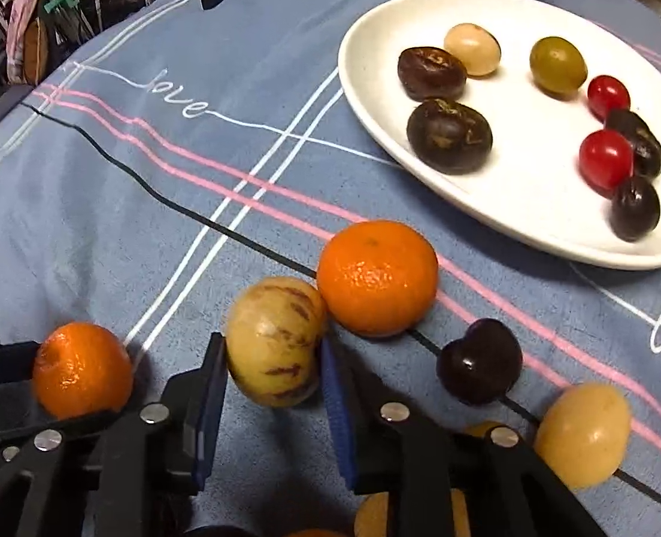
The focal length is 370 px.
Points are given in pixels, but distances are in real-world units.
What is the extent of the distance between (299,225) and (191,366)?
0.082 metres

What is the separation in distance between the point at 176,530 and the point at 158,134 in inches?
9.26

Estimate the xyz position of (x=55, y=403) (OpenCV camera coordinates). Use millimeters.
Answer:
(-106, 57, 109)

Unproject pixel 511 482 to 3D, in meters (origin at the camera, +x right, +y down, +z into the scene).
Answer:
(0.038, 0.043, 0.059)

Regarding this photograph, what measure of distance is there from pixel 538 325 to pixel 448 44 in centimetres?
17.8

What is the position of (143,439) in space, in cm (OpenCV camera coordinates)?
(-3.8, 3.7, 6.5)

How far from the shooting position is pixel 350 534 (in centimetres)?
10.9

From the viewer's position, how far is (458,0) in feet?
0.740

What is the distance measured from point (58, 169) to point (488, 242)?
0.965 feet

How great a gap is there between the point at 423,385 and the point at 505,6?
29.2 centimetres

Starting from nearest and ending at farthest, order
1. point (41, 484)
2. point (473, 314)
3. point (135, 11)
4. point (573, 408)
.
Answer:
point (41, 484)
point (573, 408)
point (473, 314)
point (135, 11)

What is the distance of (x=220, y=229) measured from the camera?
0.586ft

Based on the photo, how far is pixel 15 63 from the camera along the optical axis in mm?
1105

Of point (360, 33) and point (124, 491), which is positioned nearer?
point (124, 491)

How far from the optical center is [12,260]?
0.187m

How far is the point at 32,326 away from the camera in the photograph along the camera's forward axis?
161 millimetres

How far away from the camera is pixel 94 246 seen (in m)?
0.181

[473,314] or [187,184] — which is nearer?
[473,314]

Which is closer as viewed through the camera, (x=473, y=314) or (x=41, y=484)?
(x=41, y=484)

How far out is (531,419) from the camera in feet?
0.395

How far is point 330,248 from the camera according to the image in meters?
0.136

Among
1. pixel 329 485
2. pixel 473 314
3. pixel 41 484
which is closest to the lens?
pixel 41 484

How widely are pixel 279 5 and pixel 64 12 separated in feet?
5.557
